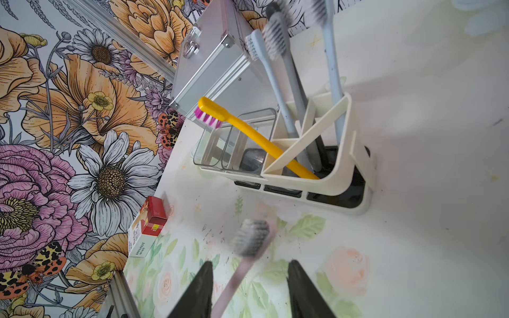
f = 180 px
How far off are the gripper fingertips from the yellow plastic toothbrush (m)? Reply in plain English. Approximately 0.107 m.
